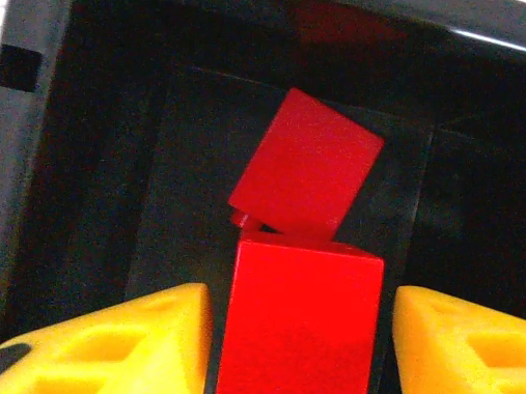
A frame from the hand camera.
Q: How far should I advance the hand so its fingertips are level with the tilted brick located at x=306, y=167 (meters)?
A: 0.035 meters
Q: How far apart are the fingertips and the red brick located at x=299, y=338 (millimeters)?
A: 17 millimeters
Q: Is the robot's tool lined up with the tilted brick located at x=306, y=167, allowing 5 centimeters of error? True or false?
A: true
